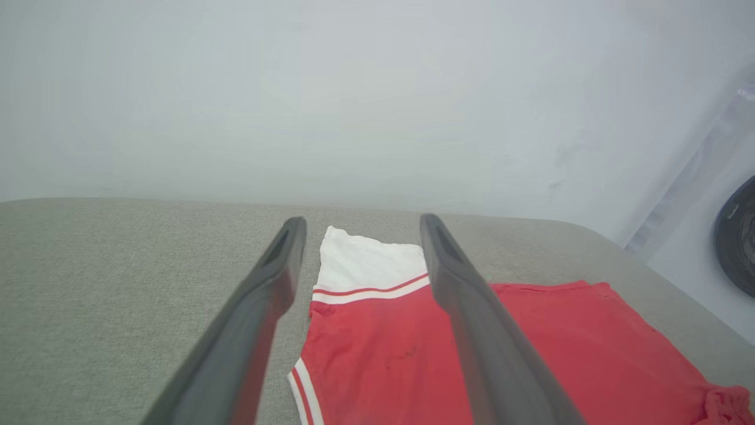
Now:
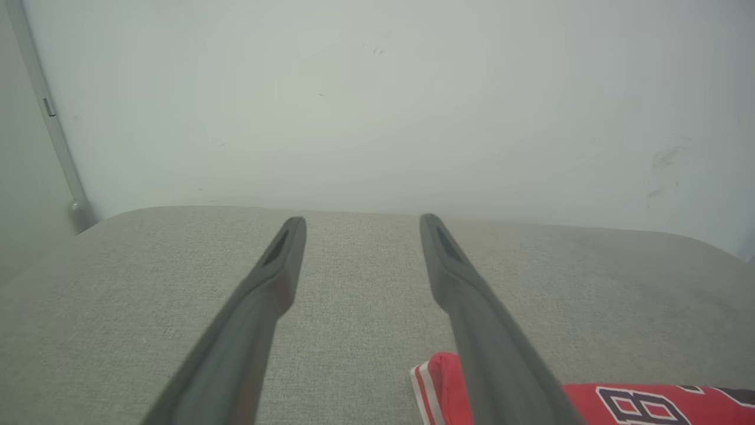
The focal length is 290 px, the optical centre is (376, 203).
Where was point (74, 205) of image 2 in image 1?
out of view
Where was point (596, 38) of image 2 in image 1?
[511, 39]
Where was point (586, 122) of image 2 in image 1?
[499, 119]
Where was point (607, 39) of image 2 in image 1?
[521, 41]
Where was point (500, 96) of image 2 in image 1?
[422, 89]
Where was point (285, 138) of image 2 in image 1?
[190, 120]
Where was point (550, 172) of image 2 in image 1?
[467, 164]
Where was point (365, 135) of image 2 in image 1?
[284, 121]
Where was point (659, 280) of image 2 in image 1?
[548, 269]
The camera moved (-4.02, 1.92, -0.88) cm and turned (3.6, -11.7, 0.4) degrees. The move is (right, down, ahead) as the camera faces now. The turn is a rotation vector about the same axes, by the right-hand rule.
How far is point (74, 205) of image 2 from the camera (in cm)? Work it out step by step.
In image 1: out of view, so can't triangulate
Estimated depth ≈ 63.0 cm
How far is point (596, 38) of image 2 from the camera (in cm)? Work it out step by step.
In image 1: (511, 39)
Lens distortion: too large to triangulate
Estimated depth ≈ 56.3 cm
